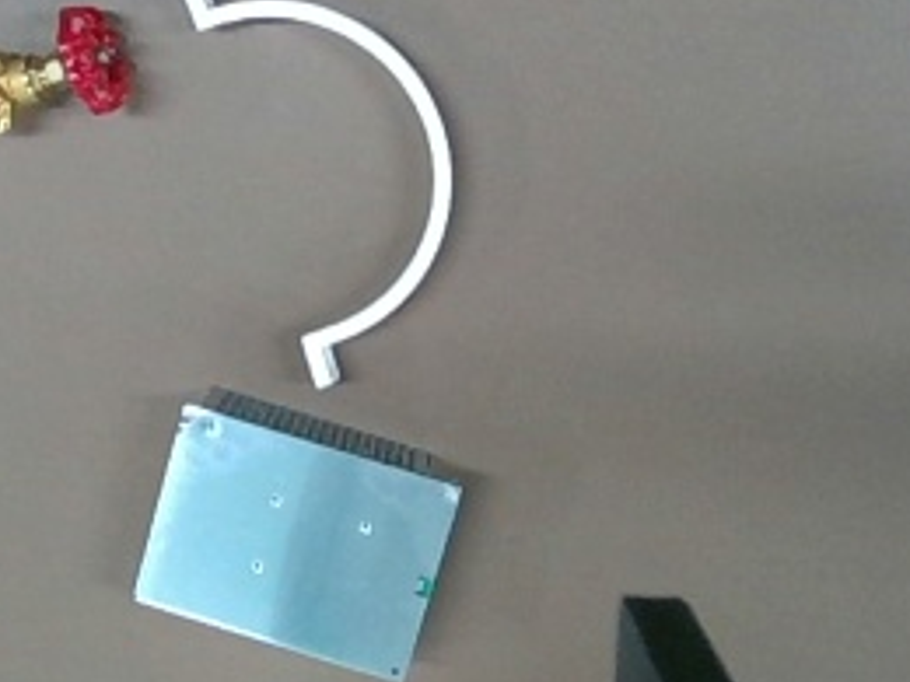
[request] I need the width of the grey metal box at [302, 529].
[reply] About 12.9 centimeters
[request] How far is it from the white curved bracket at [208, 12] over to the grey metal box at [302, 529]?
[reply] About 23.9 centimeters
